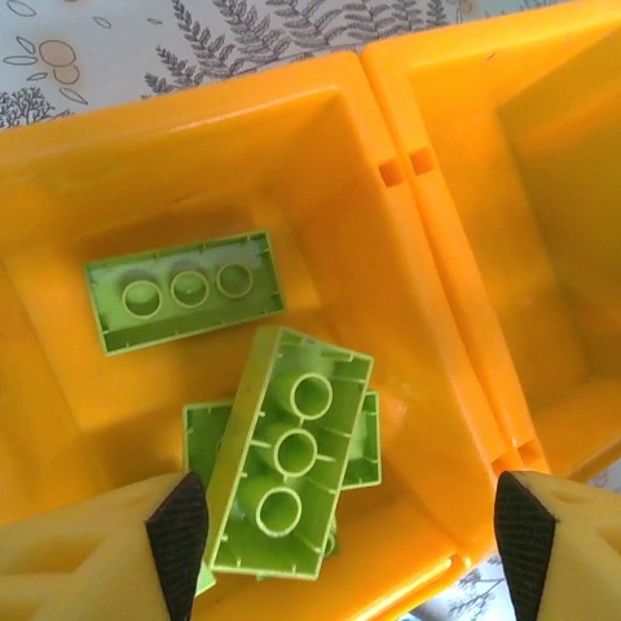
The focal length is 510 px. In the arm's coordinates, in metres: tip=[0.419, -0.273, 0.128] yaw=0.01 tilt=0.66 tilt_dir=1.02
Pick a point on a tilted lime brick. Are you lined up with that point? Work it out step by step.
Tilted lime brick: at (289, 453)
Spot straight below the gripper: (278, 450)
Error right in the picture ≈ 0.004 m
Error up in the picture ≈ -0.002 m
Picture right, in the arm's axes = (cos(yaw), sin(yaw)) = (cos(0.01), sin(0.01)) = (1.000, 0.010)
Picture up, in the arm's axes = (-sin(yaw), cos(yaw)) = (-0.010, 1.000)
Move = error right * picture right + error up * picture up = 0.004 * (1.000, 0.010) + (-0.002) * (-0.010, 1.000) = (0.004, -0.002) m
Goal = tip + move = (0.419, -0.273) + (0.004, -0.002) = (0.423, -0.275) m
Distance to move = sqrt(0.004^2 + (-0.002)^2) = 0.004 m
Lined up (within 0.02 m)? 0.004 < 0.02, so yes
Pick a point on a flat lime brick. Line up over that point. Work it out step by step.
Flat lime brick: at (185, 289)
Spot straight below the gripper: (278, 450)
Error right in the picture ≈ -0.022 m
Error up in the picture ≈ 0.051 m
Picture right, in the arm's axes = (cos(yaw), sin(yaw)) = (cos(0.01), sin(0.01)) = (1.000, 0.010)
Picture up, in the arm's axes = (-sin(yaw), cos(yaw)) = (-0.010, 1.000)
Move = error right * picture right + error up * picture up = -0.022 * (1.000, 0.010) + 0.051 * (-0.010, 1.000) = (-0.023, 0.051) m
Goal = tip + move = (0.419, -0.273) + (-0.023, 0.051) = (0.396, -0.222) m
Distance to move = sqrt((-0.023)^2 + 0.051^2) = 0.056 m
Lined up before the move (within 0.02 m)? 0.056 >= 0.02, so no
